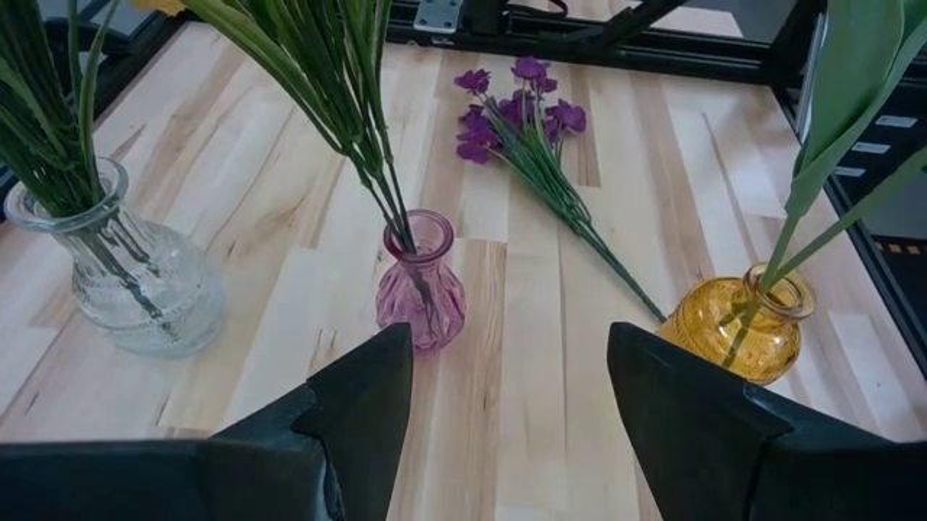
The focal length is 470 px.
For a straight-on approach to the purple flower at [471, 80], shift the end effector 0 inches left and 3 inches up.
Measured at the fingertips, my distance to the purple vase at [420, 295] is 7 inches.
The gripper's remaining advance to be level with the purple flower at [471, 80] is 16 inches.
